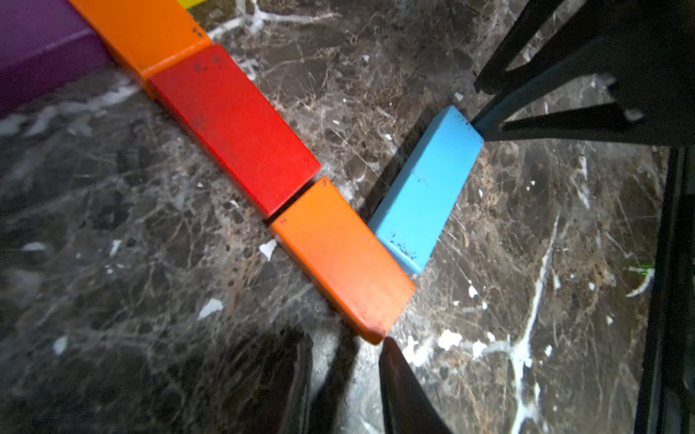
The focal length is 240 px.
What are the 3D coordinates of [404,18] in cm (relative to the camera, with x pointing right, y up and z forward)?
(4.0, 11.4, 15.5)

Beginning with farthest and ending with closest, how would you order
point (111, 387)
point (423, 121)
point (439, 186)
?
point (423, 121) → point (439, 186) → point (111, 387)

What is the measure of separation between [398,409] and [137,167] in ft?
0.373

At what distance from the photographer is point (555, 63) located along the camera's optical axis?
0.088 meters

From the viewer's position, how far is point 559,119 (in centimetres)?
11.8

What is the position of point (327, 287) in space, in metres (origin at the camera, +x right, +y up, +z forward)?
(-0.005, -0.027, 0.092)

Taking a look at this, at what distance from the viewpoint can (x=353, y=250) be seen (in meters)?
0.098

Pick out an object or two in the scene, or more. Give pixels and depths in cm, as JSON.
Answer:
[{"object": "bottom orange block", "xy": [338, 255], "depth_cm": 9.5}]

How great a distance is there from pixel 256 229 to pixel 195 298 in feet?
0.103

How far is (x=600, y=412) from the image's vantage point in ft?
0.507

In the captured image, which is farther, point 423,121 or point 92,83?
point 423,121

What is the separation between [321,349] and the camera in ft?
0.330

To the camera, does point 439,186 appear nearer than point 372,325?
No

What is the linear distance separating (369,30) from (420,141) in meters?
0.070

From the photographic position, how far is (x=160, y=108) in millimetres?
95

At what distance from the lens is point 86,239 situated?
8.0 centimetres

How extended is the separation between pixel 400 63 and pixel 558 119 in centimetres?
8.6

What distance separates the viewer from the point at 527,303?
0.149 metres
